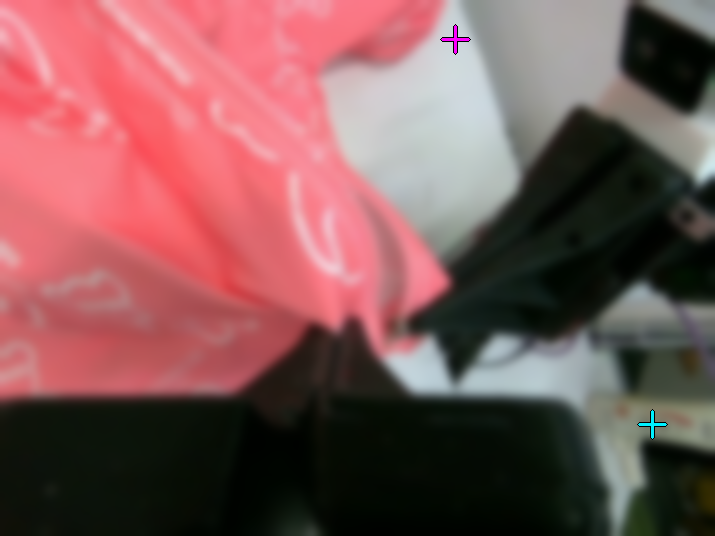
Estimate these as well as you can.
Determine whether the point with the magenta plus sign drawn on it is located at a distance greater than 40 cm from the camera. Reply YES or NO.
YES
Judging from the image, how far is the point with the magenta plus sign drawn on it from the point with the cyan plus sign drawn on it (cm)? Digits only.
61.5
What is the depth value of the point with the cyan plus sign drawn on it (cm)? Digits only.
65.2
